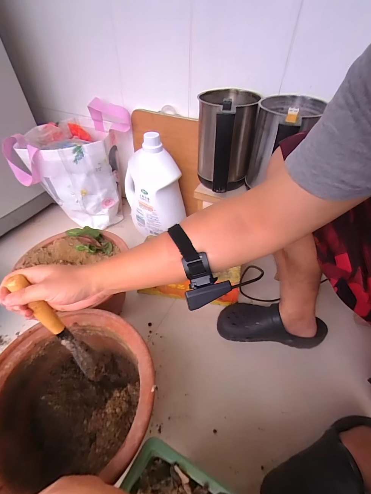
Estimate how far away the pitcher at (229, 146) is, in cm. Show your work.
Opposite edges: (230, 87), (230, 190)
Real size: about 26.5 cm
Apparent size = 190 - 87 = 103 px
Focal length: about 240 px
Distance from the camera = focal length * real size / apparent size = 240 * 26.5 / 103 = 61.7 cm
